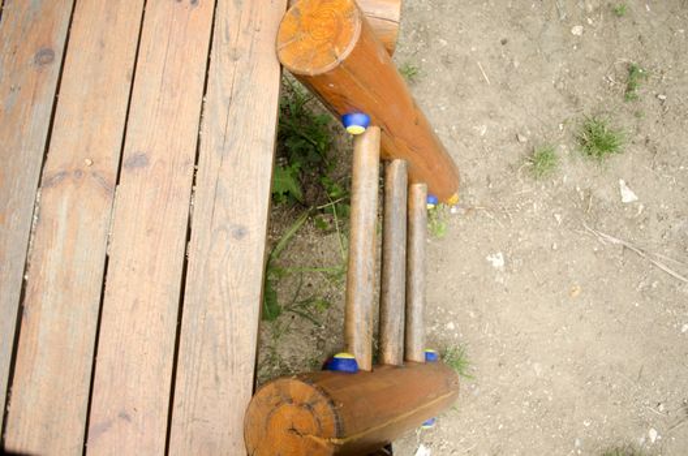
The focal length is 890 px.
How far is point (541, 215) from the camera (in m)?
2.27
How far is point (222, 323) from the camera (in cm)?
149.4
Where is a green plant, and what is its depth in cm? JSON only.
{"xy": [600, 138], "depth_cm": 229.0}
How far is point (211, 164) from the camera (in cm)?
153.9
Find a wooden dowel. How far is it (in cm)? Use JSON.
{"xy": [362, 249], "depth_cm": 166.2}
